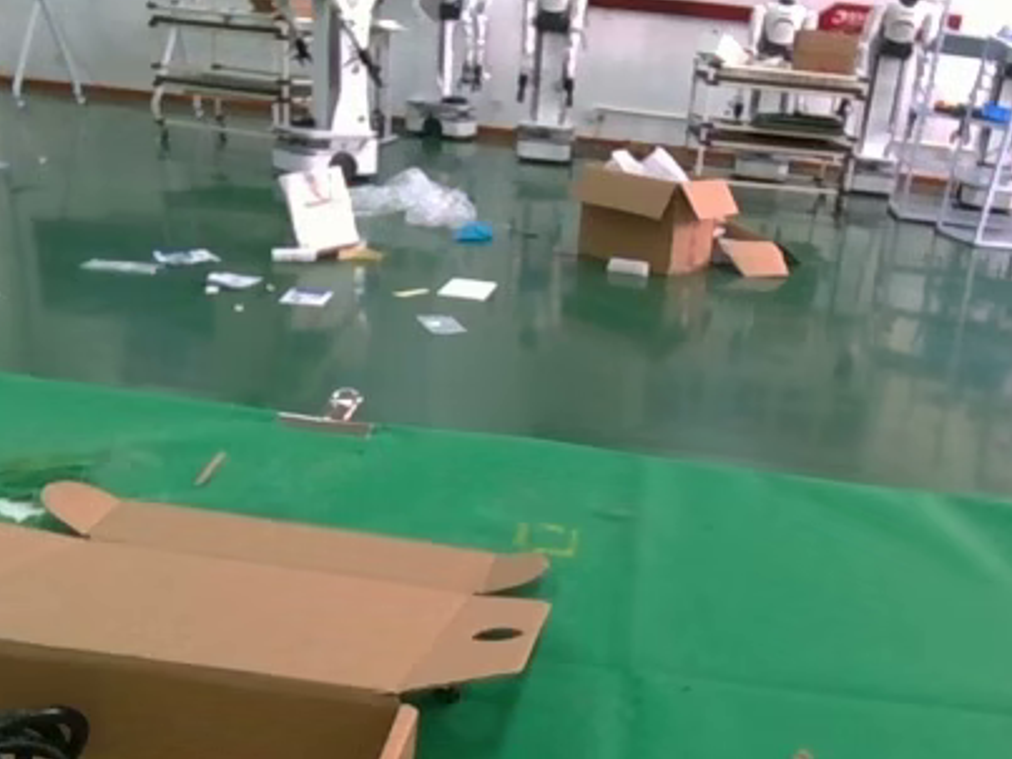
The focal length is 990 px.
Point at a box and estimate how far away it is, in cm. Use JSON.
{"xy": [639, 217], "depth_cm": 399.8}
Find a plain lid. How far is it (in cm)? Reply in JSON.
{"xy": [104, 518], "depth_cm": 58.5}
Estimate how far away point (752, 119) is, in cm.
551.8
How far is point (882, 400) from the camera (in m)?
3.160
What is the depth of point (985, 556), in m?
0.650
